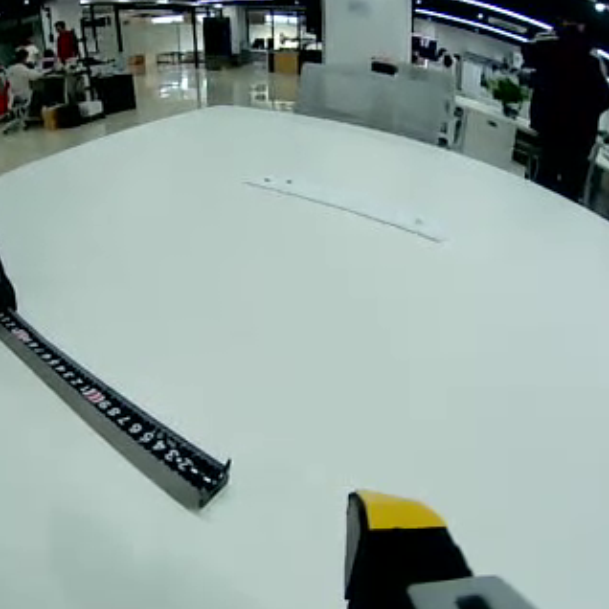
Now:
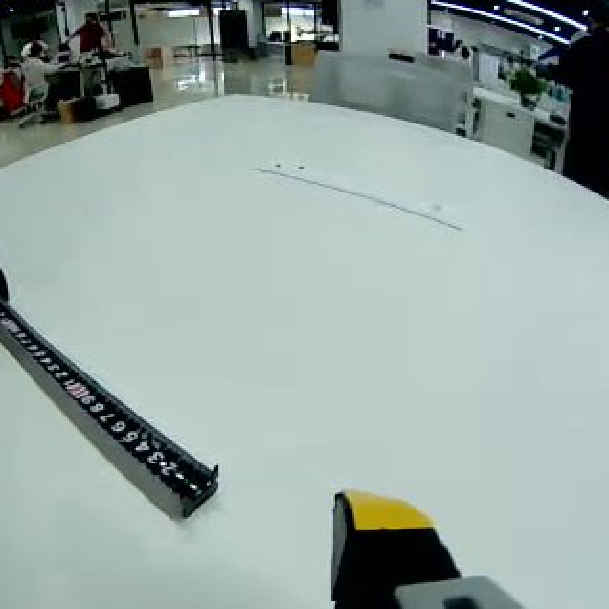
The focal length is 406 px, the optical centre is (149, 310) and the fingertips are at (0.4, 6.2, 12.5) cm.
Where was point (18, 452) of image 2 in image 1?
[38, 455]
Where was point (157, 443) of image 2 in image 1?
[173, 442]
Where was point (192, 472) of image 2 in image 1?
[206, 466]
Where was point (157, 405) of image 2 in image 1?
[168, 407]
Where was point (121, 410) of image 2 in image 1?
[137, 413]
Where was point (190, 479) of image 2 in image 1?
[204, 473]
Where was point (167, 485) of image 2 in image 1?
[184, 478]
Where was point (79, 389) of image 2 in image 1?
[95, 395]
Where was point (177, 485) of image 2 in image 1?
[193, 478]
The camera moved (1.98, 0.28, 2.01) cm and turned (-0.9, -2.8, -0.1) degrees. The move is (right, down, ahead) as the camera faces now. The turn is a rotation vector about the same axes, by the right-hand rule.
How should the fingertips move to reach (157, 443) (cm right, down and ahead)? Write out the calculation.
Same point in image 1: (173, 442)
Lens distortion: small
With the camera's turn undone = (173, 442) rotated by (0.9, 2.8, 0.1) degrees = (193, 436)
Parallax in x = 193 - 157 = 36 px
Pixels from centre = 193 - 149 = 44 px
Depth = (focal length * move right - pixels from centre * move ahead) / parallax = (406 * 1.98 - 44 * 2.01) / 36 = (803.88 - 88.44) / 36 = 715.44 / 36 = 19.9 cm
Right of the camera ~ 0.4 cm
Down from the camera ~ 6.8 cm
From the fingertips = (right, down, depth) - fingertips = (0.4, 6.8, 19.9) - (0.4, 6.2, 12.5) = (0.0, 0.6, 7.4) cm
Between the fingers? no
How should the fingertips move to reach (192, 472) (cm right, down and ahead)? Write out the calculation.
Same point in image 1: (206, 466)
Lens distortion: small
With the camera's turn undone = (206, 466) rotated by (0.9, 2.8, 0.1) degrees = (226, 460)
Parallax in x = 226 - 192 = 34 px
Pixels from centre = 226 - 149 = 77 px
Depth = (focal length * move right - pixels from centre * move ahead) / parallax = (406 * 1.98 - 77 * 2.01) / 34 = (803.88 - 154.77) / 34 = 649.11 / 34 = 19.1 cm
Right of the camera ~ 2.2 cm
Down from the camera ~ 8.1 cm
From the fingertips = (right, down, depth) - fingertips = (2.2, 8.1, 19.1) - (0.4, 6.2, 12.5) = (1.8, 1.9, 6.6) cm
Between the fingers? no
